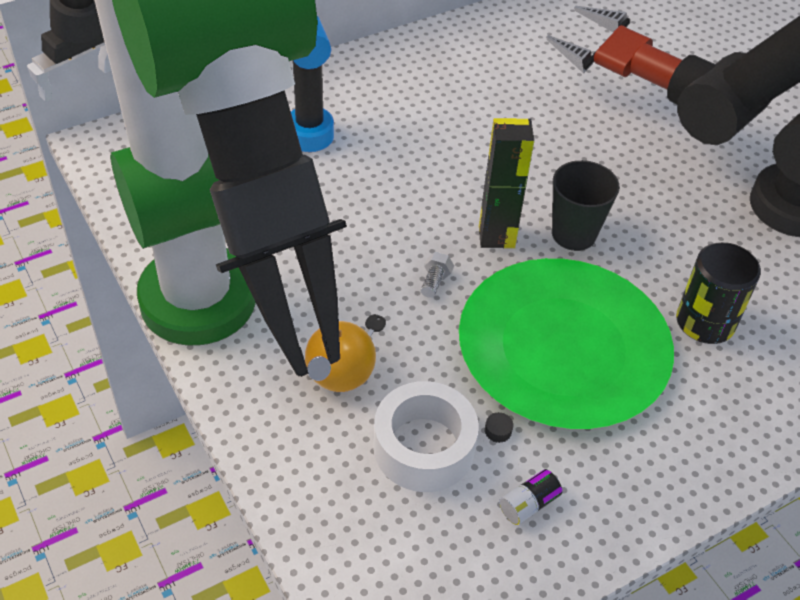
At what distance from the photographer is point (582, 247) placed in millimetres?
1374

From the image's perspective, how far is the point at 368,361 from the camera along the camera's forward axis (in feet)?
3.88

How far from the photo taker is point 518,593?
3.512 ft

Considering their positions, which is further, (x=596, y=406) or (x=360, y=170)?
(x=360, y=170)

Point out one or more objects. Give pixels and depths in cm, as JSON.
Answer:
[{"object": "cup", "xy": [584, 189], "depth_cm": 137.9}, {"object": "battery", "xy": [530, 496], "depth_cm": 110.6}]

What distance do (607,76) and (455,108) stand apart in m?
0.25

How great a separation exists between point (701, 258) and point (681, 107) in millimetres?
278

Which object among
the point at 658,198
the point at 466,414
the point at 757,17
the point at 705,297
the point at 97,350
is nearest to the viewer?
the point at 466,414

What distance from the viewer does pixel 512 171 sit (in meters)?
1.27

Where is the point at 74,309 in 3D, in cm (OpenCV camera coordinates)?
(-70.3, 2.1, 228.1)

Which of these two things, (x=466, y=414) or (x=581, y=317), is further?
(x=581, y=317)

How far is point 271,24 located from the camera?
712 millimetres

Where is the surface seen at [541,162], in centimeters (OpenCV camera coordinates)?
(19.9, -19.3, 148.6)

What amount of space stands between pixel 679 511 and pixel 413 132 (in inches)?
26.16

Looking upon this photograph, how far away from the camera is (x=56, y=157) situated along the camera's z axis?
1.46 metres

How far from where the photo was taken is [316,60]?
1.37 m

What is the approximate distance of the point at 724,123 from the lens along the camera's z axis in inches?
54.13

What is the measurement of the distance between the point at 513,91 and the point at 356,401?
23.96 inches
